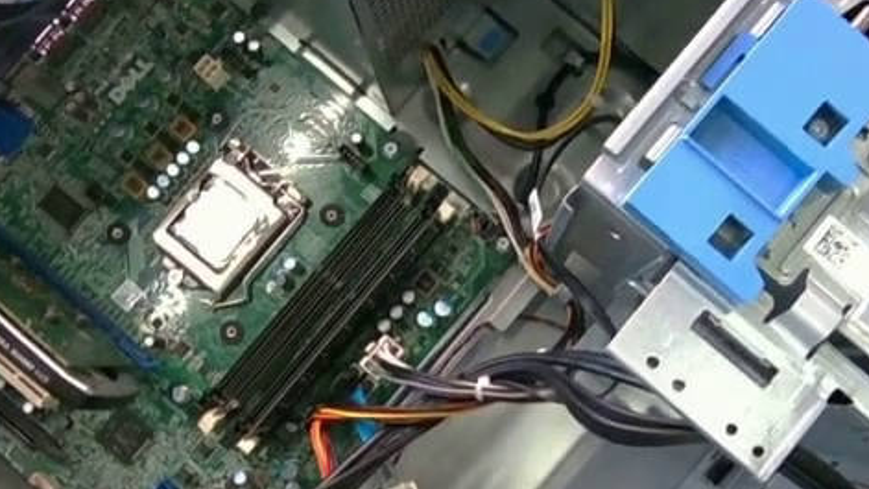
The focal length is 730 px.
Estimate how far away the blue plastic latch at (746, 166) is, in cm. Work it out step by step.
Real span ≈ 8.2 cm
Endpoints: (676, 249), (860, 33)
Span in the image = sqrt((860 - 676)^2 + (249 - 33)^2) = 284 px
Depth = focal length * real span / span in the image = 730 * 8.2 / 284 = 21.1 cm
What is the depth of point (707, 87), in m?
0.212
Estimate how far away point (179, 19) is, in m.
0.360
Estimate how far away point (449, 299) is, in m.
0.356
